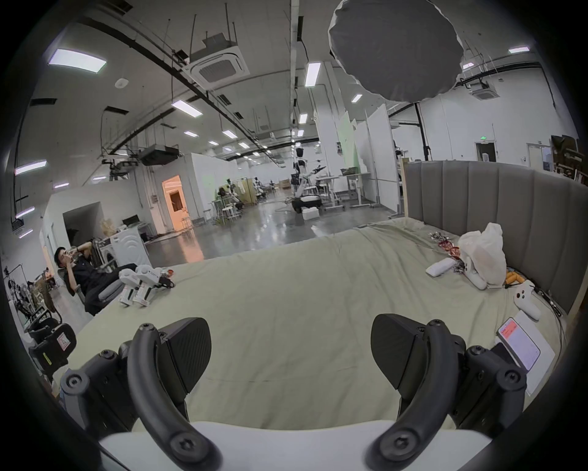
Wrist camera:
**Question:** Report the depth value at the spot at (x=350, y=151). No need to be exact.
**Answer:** Maybe 3.4 m.

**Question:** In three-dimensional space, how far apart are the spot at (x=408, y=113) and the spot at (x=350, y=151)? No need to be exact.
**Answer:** Around 5.8 m, point to point.

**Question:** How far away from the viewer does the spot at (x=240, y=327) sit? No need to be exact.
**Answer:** Roughly 0.4 m.

